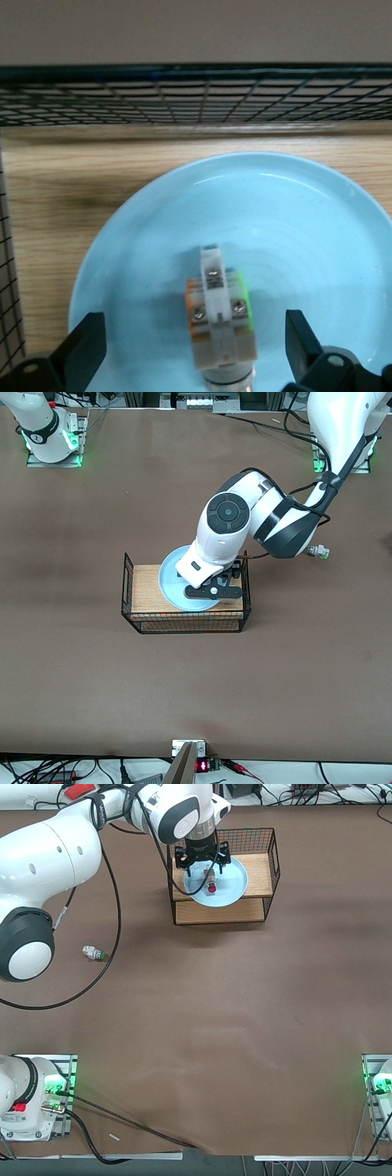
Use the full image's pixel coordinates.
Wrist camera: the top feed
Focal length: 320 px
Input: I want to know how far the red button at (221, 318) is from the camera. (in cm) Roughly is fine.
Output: Around 15 cm
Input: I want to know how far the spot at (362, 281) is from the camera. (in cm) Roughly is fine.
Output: Around 18 cm
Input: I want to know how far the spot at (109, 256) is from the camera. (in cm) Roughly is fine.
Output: Around 17 cm
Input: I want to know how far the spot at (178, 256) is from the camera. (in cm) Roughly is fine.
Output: Around 18 cm
